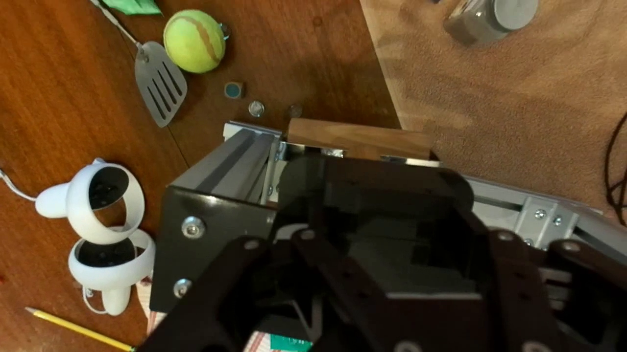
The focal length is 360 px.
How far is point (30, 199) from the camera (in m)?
0.474
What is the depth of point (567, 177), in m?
0.468
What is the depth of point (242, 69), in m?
0.434
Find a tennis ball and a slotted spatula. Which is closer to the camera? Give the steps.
Tennis ball: at (194, 44), depth ~ 36.9 cm
Slotted spatula: at (159, 78), depth ~ 41.5 cm
Depths: 36.9 < 41.5
Closer to the camera: tennis ball
